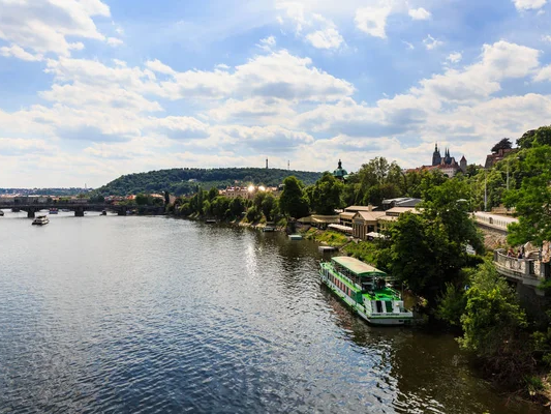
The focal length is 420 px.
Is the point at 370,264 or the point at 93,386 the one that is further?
the point at 370,264

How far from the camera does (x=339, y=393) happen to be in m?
29.9

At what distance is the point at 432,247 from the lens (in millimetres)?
45753

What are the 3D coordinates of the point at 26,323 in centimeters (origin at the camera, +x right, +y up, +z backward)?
(-2670, -1248, -4424)

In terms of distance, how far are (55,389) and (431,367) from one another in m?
28.5

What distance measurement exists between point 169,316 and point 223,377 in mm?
17272

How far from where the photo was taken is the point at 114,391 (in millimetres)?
29829

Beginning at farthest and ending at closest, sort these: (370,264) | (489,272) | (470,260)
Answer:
(370,264), (470,260), (489,272)

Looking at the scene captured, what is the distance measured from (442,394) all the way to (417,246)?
1875 centimetres

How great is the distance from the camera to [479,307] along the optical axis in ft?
104

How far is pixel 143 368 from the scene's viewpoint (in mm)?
33576

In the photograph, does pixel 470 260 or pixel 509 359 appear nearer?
pixel 509 359

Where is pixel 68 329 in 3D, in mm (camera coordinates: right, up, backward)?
(-21144, -12539, -42341)

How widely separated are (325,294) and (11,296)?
41.8 metres

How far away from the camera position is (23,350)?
3701 cm

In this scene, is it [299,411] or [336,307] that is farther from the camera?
[336,307]

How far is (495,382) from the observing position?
30285 millimetres

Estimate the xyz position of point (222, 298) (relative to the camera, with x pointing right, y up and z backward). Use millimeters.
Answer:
(-6978, -12091, -55223)

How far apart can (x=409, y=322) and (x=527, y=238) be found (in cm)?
1616

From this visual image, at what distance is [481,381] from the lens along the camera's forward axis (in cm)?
3087

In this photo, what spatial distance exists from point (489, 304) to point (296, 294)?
28.9 metres

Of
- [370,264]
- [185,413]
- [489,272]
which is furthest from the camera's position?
[370,264]

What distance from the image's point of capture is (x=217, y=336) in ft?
135
